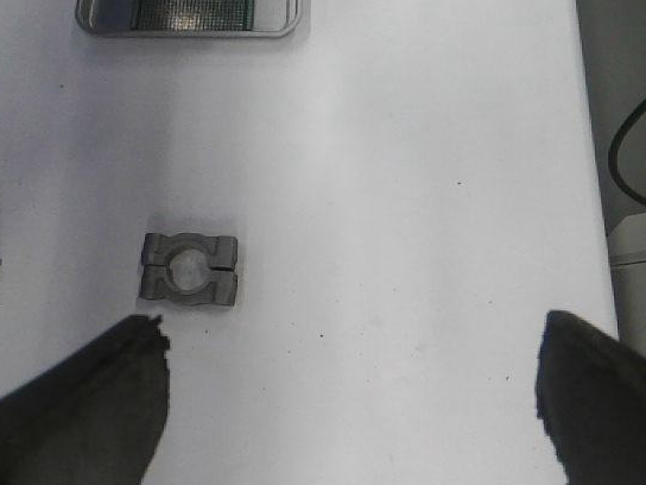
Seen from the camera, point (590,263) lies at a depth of 329 millimetres.
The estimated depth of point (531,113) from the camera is 353 millimetres.
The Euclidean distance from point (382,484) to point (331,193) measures 162 millimetres.
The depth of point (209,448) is 319 millimetres.
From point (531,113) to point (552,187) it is 49 millimetres.
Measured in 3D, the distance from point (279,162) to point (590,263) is 191 millimetres.
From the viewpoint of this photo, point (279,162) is 355 millimetres away.
